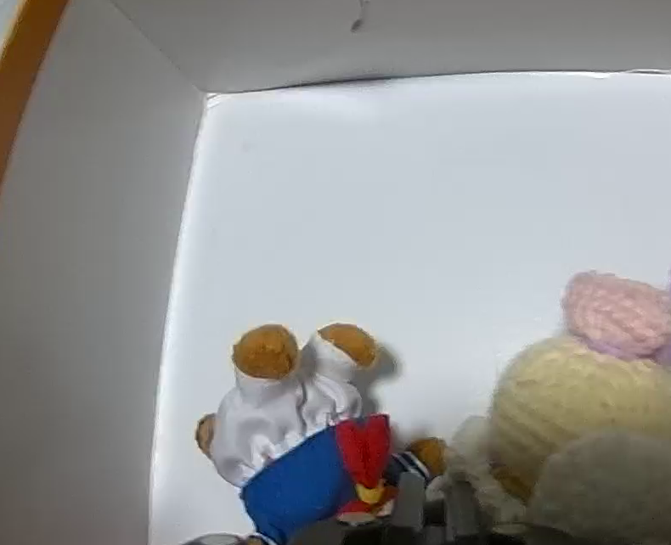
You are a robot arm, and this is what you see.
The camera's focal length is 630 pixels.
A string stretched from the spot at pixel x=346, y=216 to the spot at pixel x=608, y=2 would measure 4.7 in.
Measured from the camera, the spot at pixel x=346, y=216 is 9.3 in away.
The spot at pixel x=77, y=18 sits 7.7 in from the camera.
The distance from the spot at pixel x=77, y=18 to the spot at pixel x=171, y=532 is 7.3 in.
